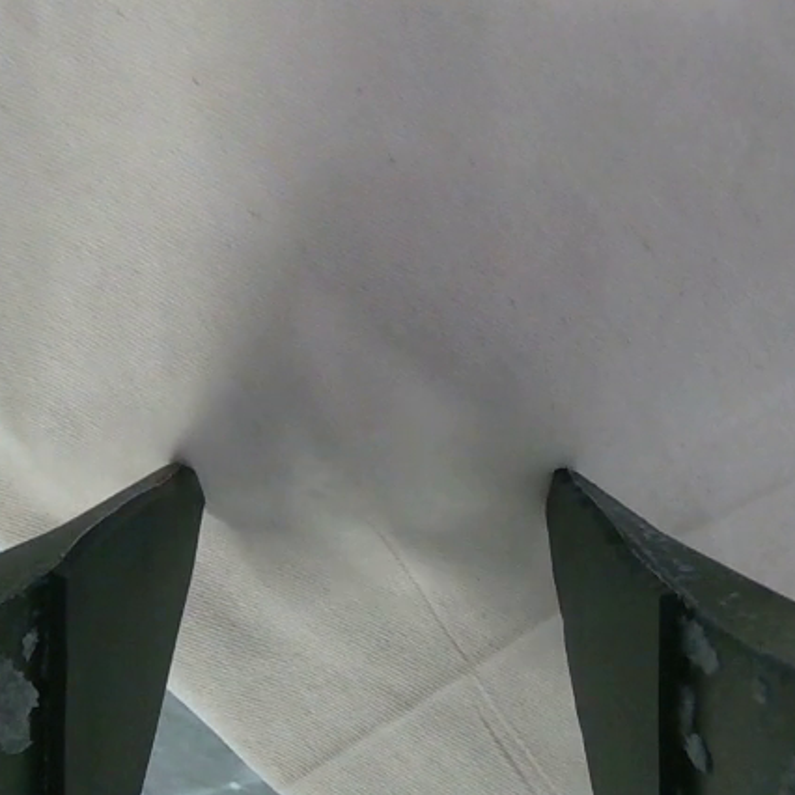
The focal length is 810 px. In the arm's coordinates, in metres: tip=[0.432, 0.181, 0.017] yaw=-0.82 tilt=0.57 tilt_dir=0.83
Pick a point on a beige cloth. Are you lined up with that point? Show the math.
Beige cloth: at (385, 219)
Where the gripper would land: (371, 476)
Error right in the picture ~ 0.003 m
Error up in the picture ~ 0.048 m
Picture right, in the arm's axes = (cos(yaw), sin(yaw)) = (cos(-0.82), sin(-0.82)) = (0.682, -0.731)
Picture up, in the arm's axes = (-sin(yaw), cos(yaw)) = (0.731, 0.682)
Move = error right * picture right + error up * picture up = 0.003 * (0.682, -0.731) + 0.048 * (0.731, 0.682) = (0.037, 0.031) m
New position = tip + move = (0.432, 0.181) + (0.037, 0.031) = (0.469, 0.212) m
Distance to move = sqrt(0.037**2 + 0.031**2) = 0.048 m
Lined up (within 0.02 m)? 0.048 >= 0.02, so no
